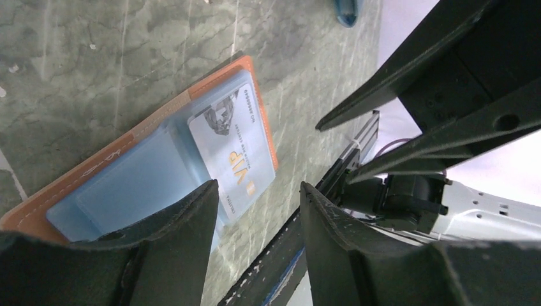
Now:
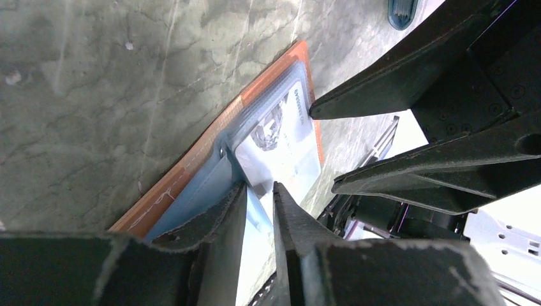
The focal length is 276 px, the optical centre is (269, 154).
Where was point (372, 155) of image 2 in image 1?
[355, 147]
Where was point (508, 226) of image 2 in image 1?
[480, 193]
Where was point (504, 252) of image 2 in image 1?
[478, 216]
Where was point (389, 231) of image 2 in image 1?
[375, 211]
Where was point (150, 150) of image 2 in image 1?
[119, 124]
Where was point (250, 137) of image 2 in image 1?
[203, 116]
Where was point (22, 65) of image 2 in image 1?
[18, 59]
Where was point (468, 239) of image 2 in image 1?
[446, 207]
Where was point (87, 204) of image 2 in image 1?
[72, 163]
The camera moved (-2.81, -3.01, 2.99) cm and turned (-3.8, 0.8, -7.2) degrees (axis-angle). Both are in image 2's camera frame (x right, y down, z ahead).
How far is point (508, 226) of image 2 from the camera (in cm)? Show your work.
Match in image 1: (480, 193)
Lens distortion: small
Corrected for the turn = (480, 193) rotated by (3.8, -0.8, 7.2) degrees = (467, 200)
Parallax in x = 467 - 508 = -41 px
Pixels from centre = 467 - 269 = 198 px
Depth = (focal length · move right - pixels from centre · move ahead) / parallax = (276 · (-2.81) - 198 · 2.99) / (-41) = (-775.56 - 592.02) / (-41) = -1367.58 / (-41) = 33.4 cm
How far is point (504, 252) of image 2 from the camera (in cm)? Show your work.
Match in image 1: (478, 216)
Lens distortion: small
Corrected for the turn = (478, 216) rotated by (3.8, -0.8, 7.2) degrees = (461, 221)
Parallax in x = 461 - 504 = -43 px
Pixels from centre = 461 - 269 = 192 px
Depth = (focal length · move right - pixels from centre · move ahead) / parallax = (276 · (-2.81) - 192 · 2.99) / (-43) = (-775.56 - 574.08) / (-43) = -1349.64 / (-43) = 31.4 cm
